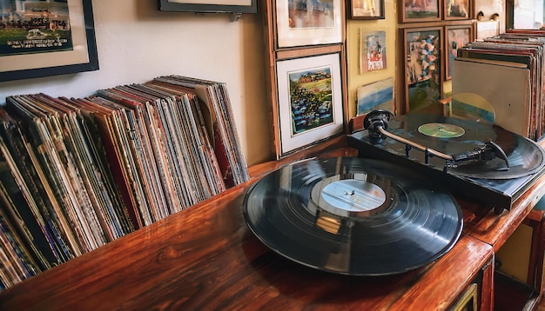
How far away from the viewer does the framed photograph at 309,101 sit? 122.9 cm
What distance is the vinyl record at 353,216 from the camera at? 89.8 cm
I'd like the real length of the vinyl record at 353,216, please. 31.0 cm
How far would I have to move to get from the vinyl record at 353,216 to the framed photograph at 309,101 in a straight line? 38.6 cm
